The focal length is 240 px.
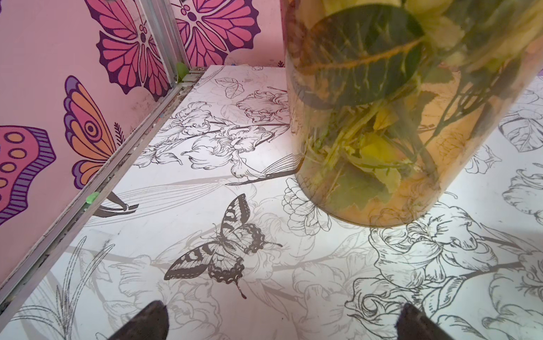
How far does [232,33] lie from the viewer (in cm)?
41.9

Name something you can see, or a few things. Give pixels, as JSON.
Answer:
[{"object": "glass vase", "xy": [394, 121]}]

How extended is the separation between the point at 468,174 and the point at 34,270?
411mm

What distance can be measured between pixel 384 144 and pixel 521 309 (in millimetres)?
141

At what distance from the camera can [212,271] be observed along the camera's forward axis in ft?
0.597

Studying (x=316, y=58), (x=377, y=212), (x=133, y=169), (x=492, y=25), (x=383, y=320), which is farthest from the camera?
(x=133, y=169)

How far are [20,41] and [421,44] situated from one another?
35.2 cm

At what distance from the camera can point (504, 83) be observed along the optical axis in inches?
4.21

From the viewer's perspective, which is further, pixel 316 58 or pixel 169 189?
pixel 169 189

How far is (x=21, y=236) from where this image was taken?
254 mm

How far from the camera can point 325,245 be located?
0.187m

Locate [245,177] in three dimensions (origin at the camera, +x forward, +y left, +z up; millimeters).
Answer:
(244, 26, -8)

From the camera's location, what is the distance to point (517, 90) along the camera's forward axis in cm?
11.5

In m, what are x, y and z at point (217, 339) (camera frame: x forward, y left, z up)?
(0.151, 0.035, -0.104)

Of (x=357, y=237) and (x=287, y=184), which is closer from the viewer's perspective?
(x=357, y=237)

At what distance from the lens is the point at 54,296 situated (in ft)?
0.595

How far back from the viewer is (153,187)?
0.247 metres

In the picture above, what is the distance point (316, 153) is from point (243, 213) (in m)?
0.087
